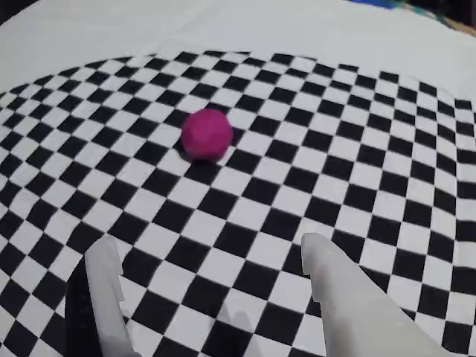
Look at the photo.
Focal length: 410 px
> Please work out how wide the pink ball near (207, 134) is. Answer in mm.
33 mm.
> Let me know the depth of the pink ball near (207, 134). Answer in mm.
249 mm.
